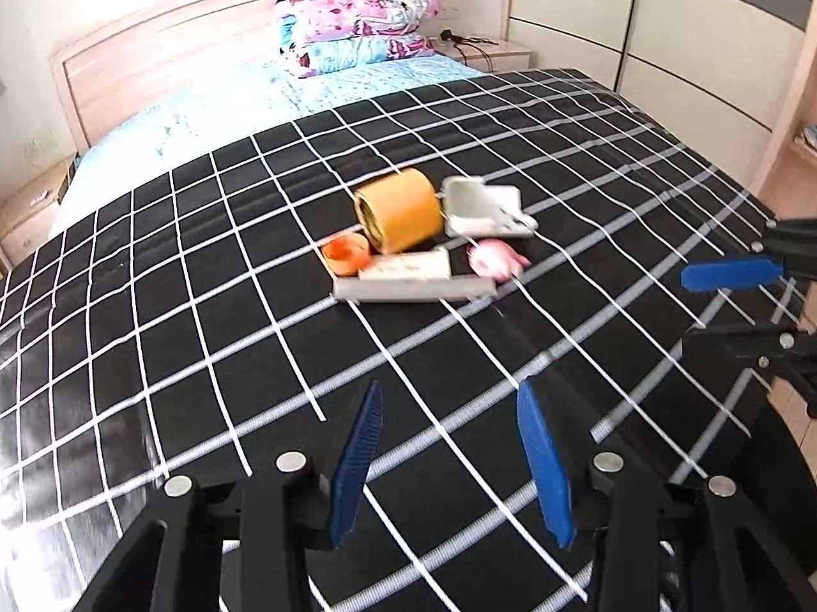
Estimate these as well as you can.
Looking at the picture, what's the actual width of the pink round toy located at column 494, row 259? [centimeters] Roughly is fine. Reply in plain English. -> The breadth of the pink round toy located at column 494, row 259 is about 3 centimeters.
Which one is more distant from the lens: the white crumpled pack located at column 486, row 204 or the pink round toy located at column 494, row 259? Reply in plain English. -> Between the white crumpled pack located at column 486, row 204 and the pink round toy located at column 494, row 259, the more distant from the lens is the white crumpled pack.
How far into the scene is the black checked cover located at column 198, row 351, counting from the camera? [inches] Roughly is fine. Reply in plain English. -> From the viewpoint of this photo, the black checked cover located at column 198, row 351 is 8 inches away.
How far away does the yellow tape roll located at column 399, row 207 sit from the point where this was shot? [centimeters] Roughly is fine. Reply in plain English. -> The yellow tape roll located at column 399, row 207 appears at a camera distance of 23 centimeters.
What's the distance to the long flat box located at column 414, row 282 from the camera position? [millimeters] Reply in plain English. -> Measured from the camera, the long flat box located at column 414, row 282 is 230 millimeters away.
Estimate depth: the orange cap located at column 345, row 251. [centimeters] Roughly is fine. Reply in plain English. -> Along the camera's viewing axis, the orange cap located at column 345, row 251 is 24 centimeters out.
